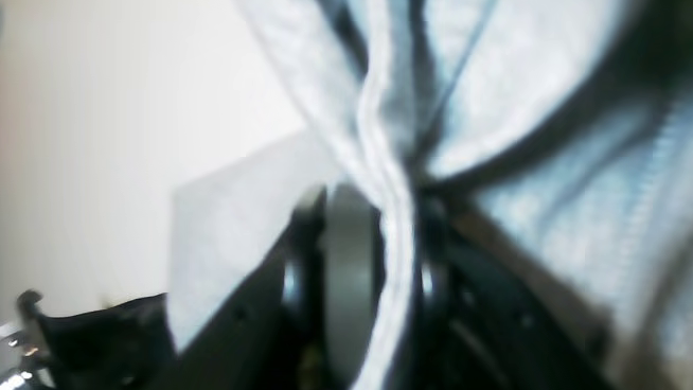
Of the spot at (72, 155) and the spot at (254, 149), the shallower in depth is the spot at (254, 149).
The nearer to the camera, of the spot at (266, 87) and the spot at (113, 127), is the spot at (266, 87).
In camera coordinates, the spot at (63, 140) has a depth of five hundred fifty-two millimetres.
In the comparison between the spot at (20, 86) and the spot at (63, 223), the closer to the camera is the spot at (63, 223).
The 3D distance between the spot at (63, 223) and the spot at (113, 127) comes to one hundred twenty-four millimetres.
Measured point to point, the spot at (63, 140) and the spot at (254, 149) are two hundred ninety-eight millimetres apart.
